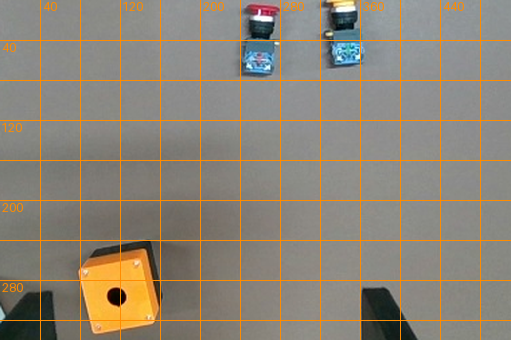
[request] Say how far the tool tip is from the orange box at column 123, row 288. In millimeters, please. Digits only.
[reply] 448
